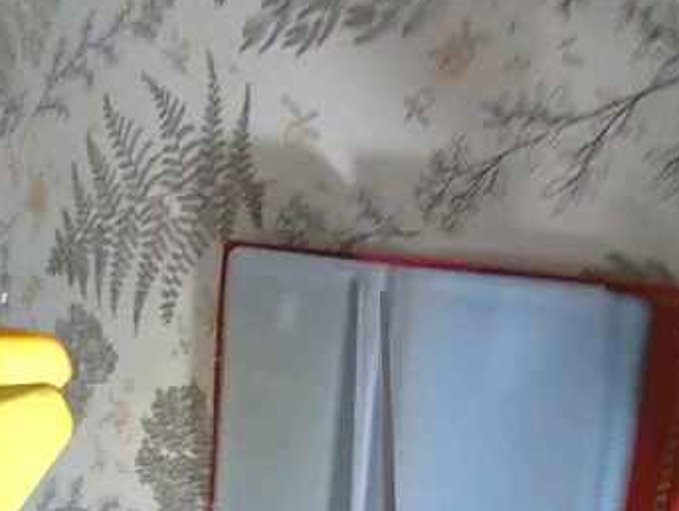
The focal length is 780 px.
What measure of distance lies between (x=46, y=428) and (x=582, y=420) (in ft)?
0.440

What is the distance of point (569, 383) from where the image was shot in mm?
167

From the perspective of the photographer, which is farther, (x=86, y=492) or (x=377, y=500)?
(x=86, y=492)

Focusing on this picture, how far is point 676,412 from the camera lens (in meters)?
0.152

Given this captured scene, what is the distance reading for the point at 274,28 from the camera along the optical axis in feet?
0.855

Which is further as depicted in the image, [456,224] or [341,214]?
[341,214]

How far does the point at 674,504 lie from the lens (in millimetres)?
150

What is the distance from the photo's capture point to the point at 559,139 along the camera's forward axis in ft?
0.602

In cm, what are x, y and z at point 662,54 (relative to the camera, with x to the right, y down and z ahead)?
(6.9, -4.3, 16.7)

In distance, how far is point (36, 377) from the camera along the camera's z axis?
0.253 m

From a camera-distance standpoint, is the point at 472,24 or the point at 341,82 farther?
the point at 341,82

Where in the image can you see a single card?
[388,436]

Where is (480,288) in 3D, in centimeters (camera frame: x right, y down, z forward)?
(3.4, 0.8, 18.4)

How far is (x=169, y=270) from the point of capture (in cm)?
29.7

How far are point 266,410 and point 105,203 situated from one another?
0.144 m

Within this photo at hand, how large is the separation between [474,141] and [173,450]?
0.167m

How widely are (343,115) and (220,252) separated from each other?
7.1 centimetres

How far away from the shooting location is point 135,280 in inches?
12.37
